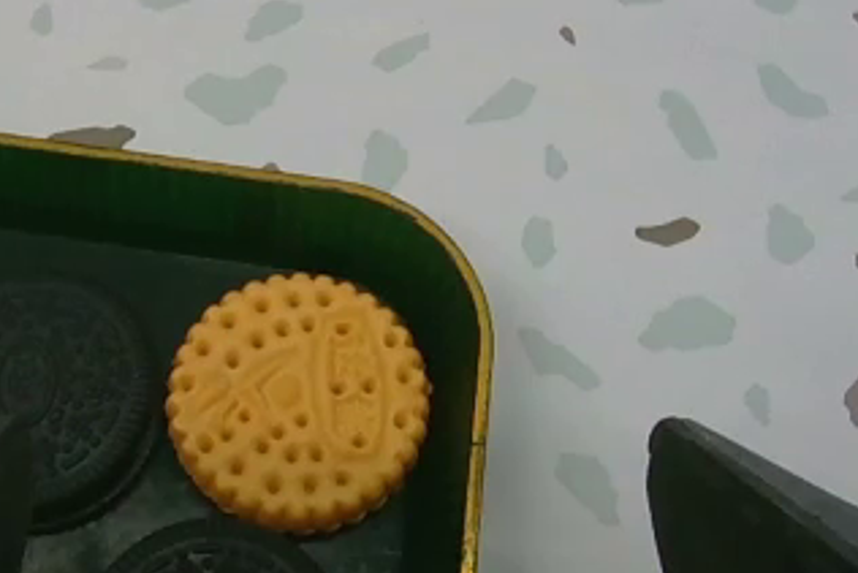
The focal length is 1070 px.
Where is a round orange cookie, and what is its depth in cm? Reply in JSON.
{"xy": [300, 400], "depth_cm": 19.1}
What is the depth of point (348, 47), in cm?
24.2
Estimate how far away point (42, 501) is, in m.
0.18
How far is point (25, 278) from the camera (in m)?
0.20
